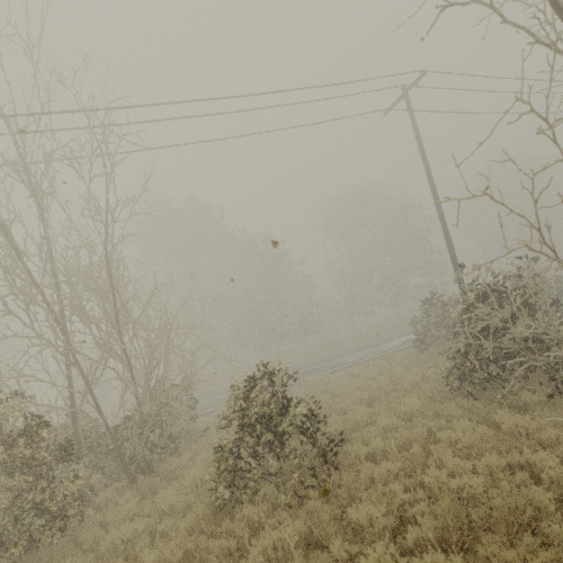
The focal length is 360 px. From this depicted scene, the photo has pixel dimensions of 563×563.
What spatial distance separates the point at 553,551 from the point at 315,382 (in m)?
15.0

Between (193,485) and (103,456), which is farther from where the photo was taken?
(103,456)

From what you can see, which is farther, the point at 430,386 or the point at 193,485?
the point at 430,386

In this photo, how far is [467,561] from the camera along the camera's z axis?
4704 millimetres

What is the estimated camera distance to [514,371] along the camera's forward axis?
400 inches

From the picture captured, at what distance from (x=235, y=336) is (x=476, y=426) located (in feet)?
90.2

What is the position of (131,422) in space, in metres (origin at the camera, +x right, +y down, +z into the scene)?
(-4.34, 4.10, 10.50)

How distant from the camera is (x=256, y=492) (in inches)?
300

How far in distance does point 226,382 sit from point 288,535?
23.5 metres

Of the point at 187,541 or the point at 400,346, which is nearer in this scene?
the point at 187,541

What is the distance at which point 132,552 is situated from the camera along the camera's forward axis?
6.86m

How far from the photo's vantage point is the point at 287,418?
7.66m

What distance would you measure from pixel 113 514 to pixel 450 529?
7967mm

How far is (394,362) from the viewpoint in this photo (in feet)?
61.1

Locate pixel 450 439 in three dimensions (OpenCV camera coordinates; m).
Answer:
(3.78, 3.53, 7.96)

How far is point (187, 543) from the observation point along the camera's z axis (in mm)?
6707

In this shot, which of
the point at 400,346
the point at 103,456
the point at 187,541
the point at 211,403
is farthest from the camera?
the point at 400,346

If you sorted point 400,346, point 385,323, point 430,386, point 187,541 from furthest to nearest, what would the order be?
point 385,323
point 400,346
point 430,386
point 187,541

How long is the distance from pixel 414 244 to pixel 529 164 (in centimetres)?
1819

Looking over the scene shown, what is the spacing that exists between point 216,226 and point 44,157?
971 inches
